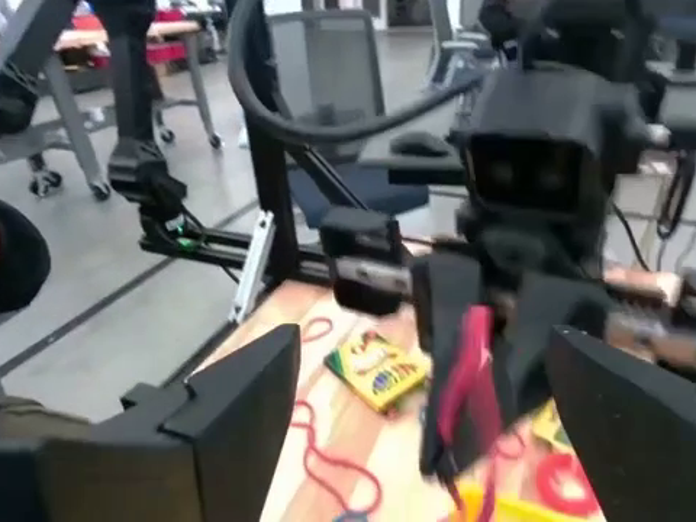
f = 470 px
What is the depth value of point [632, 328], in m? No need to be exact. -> Roughly 0.17 metres
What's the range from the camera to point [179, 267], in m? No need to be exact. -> Roughly 2.48 metres
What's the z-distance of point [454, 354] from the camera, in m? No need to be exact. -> Roughly 0.16 metres
